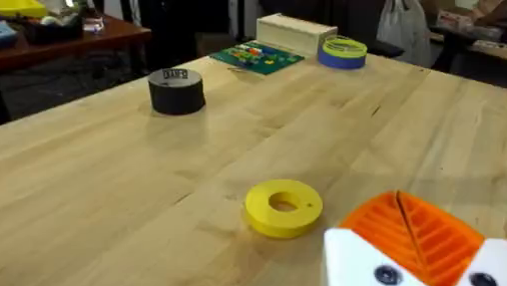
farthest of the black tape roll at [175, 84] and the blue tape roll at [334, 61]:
blue tape roll
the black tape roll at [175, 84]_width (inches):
3.2
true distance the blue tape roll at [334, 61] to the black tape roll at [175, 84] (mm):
411
